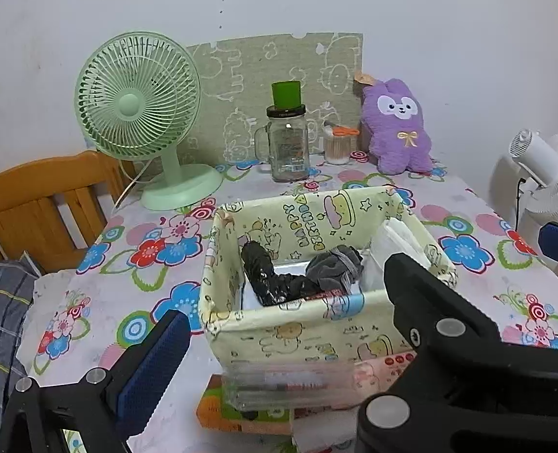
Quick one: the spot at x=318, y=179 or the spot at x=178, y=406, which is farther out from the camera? the spot at x=318, y=179
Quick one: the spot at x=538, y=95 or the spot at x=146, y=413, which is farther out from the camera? the spot at x=538, y=95
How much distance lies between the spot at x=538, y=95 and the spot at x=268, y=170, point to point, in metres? 0.845 m
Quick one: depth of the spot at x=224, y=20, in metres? 0.511 m
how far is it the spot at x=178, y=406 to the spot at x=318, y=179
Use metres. 0.460 m
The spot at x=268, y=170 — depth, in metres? 0.627 m
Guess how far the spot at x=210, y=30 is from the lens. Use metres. 0.522 m
